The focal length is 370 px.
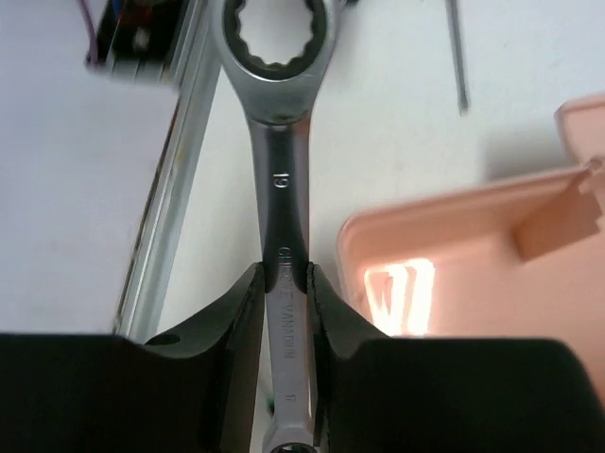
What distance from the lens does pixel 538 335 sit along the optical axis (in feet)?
1.005

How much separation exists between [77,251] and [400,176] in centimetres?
32.8

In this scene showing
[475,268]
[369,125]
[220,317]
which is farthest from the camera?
[369,125]

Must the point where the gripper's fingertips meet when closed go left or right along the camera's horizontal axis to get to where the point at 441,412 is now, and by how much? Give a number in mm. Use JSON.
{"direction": "right", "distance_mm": 18}

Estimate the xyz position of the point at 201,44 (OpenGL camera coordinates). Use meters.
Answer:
(-0.114, 0.211, -0.413)

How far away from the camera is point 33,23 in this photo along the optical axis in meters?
0.441

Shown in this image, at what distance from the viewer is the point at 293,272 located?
141 millimetres

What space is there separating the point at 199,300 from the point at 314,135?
197 millimetres

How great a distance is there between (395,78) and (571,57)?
17.1 cm

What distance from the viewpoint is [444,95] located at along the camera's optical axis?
0.367 metres

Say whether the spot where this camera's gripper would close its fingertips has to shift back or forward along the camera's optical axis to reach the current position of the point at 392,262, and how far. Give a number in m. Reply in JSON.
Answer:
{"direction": "forward", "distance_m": 0.187}

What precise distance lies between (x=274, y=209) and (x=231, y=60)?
4.9 cm

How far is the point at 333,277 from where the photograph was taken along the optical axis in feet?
1.117

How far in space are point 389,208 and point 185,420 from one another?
21.7 centimetres

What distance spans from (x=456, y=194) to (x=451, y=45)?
225 mm

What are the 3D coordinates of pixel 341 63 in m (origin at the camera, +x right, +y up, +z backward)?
(0.041, 0.178, -0.389)

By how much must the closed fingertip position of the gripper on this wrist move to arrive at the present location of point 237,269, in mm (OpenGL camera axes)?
(-55, -19, -203)

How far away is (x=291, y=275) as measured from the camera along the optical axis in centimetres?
14.1

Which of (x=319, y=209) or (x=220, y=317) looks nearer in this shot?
(x=220, y=317)

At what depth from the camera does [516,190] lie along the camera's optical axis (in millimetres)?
246

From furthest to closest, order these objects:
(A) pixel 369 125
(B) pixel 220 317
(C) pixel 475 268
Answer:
(A) pixel 369 125
(C) pixel 475 268
(B) pixel 220 317

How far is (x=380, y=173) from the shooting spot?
1.172 ft

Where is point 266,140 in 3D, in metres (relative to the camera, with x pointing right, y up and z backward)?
(-0.012, 0.030, -0.119)

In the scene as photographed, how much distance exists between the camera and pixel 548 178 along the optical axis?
0.782ft

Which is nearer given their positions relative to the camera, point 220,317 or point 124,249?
point 220,317

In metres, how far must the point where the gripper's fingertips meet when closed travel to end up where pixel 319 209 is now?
0.212
